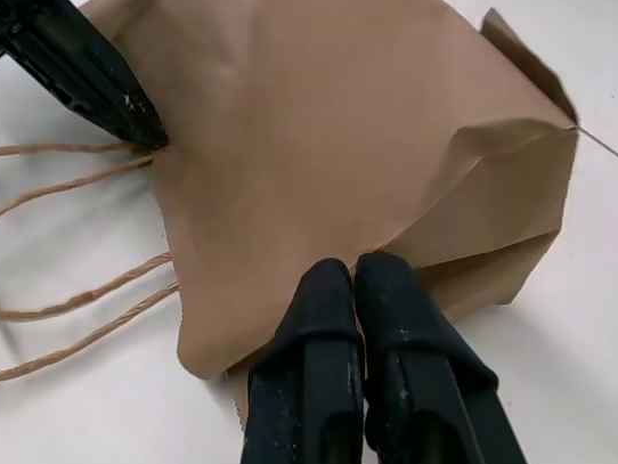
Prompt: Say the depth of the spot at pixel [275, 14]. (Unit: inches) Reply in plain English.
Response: The estimated depth of the spot at pixel [275, 14] from the camera is 6.6 inches.

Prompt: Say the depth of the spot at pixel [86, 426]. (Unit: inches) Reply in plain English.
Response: The estimated depth of the spot at pixel [86, 426] from the camera is 5.9 inches.

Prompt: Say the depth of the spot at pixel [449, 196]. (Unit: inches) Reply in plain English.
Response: The estimated depth of the spot at pixel [449, 196] from the camera is 4.0 inches.

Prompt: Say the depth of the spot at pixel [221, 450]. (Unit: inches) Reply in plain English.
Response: The estimated depth of the spot at pixel [221, 450] from the camera is 5.8 inches.

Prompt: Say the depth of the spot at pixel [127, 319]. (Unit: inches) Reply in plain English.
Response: The estimated depth of the spot at pixel [127, 319] from the camera is 6.7 inches.

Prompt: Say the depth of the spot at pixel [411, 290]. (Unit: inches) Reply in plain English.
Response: The estimated depth of the spot at pixel [411, 290] from the camera is 3.0 inches.

